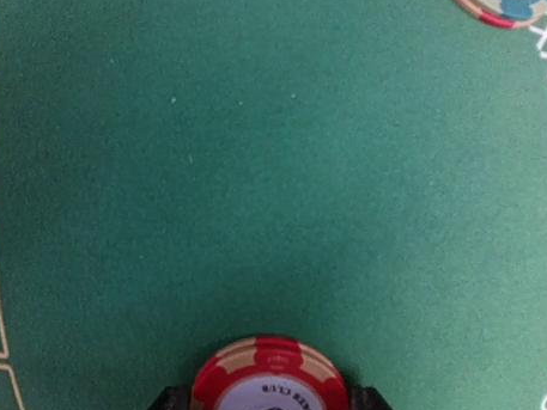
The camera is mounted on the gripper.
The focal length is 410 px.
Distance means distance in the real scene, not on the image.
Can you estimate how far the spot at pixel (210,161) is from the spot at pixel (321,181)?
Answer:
0.026 m
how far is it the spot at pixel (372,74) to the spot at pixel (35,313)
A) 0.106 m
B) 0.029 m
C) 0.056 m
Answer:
A
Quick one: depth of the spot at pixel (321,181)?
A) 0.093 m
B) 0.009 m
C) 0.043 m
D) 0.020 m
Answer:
A
